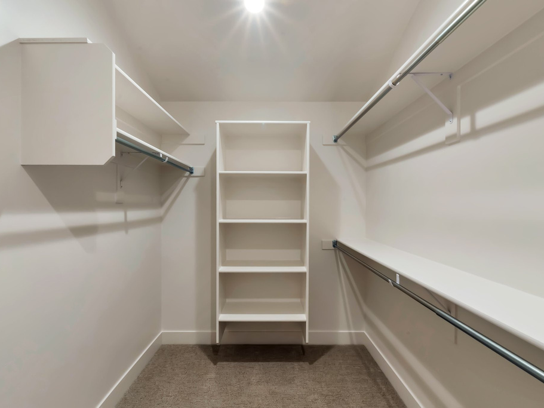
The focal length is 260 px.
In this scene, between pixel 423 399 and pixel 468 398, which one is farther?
pixel 423 399

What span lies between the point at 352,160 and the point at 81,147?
206 centimetres

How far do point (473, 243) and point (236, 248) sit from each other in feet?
5.66

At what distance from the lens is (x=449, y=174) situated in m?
1.32

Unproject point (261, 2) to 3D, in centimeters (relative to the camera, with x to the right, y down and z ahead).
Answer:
(-7, -127, 163)

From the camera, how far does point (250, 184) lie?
235 cm

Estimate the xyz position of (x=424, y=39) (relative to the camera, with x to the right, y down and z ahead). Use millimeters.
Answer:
(920, -992, 1568)

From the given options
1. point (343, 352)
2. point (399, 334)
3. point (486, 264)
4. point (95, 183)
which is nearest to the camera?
point (486, 264)

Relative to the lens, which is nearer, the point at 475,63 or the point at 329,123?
the point at 475,63

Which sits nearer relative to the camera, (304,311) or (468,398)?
(468,398)

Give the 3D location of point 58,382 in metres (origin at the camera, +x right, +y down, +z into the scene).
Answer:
(-1.00, 0.83, 1.20)

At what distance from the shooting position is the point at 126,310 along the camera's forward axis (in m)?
1.80

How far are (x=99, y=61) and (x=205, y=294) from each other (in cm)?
198

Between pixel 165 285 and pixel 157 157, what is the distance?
1.32 meters

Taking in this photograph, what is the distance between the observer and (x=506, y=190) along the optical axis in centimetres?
102

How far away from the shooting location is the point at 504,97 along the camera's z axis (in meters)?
1.03

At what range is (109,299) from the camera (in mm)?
1604

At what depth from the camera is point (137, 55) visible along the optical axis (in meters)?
1.93

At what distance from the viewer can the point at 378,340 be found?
214 centimetres

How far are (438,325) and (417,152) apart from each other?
3.24 feet

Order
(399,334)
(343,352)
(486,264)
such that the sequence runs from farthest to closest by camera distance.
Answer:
1. (343,352)
2. (399,334)
3. (486,264)

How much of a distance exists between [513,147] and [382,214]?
3.67 ft

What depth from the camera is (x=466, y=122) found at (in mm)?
1217
